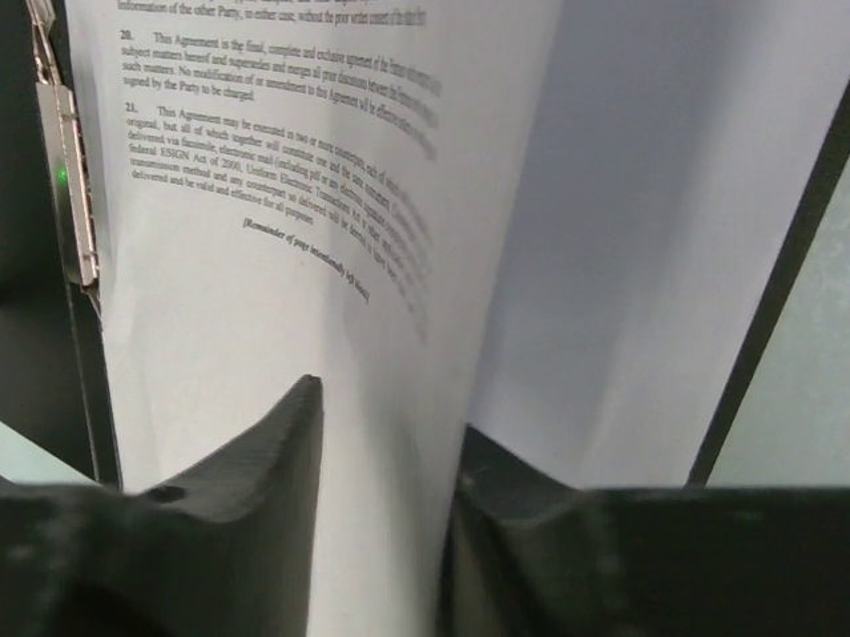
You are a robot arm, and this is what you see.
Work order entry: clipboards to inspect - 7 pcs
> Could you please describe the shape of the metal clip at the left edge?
Long, narrow and roughly rectangular
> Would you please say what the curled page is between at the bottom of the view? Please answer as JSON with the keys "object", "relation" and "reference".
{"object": "curled page", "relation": "between", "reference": "the two dark gripper fingers"}
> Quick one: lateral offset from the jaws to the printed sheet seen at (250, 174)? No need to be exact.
Left by 3 centimetres
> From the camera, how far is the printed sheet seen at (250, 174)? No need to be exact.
Approx. 18 centimetres
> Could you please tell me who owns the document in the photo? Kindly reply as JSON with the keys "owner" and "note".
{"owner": null, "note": "The photo does not show who owns the document, so I can't tell."}
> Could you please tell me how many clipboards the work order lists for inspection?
7 pcs
